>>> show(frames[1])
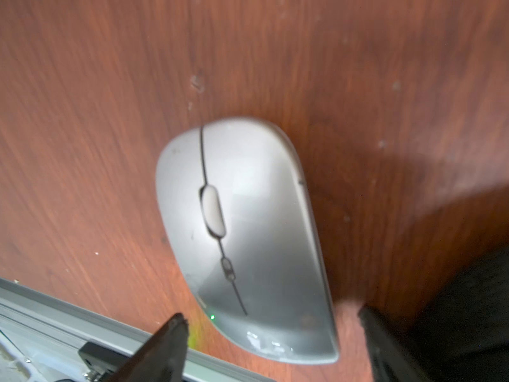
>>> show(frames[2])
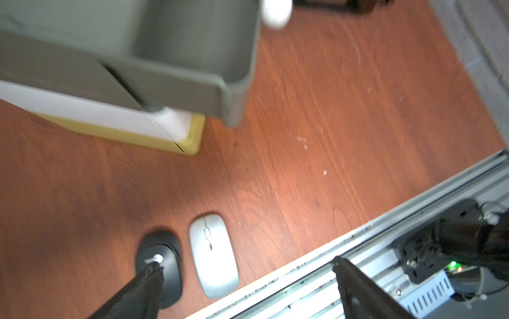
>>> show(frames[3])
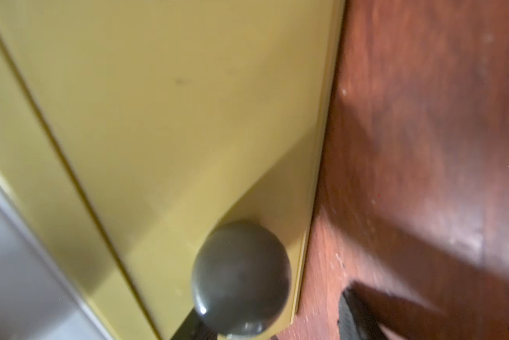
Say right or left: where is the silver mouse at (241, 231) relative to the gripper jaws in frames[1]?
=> Left
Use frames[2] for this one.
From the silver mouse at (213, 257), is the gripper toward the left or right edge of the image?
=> Right
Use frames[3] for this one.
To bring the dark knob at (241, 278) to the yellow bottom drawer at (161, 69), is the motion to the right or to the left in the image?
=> Left
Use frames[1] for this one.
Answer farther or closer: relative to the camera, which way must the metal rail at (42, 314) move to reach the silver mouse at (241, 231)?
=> Closer
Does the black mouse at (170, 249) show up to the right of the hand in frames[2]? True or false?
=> False
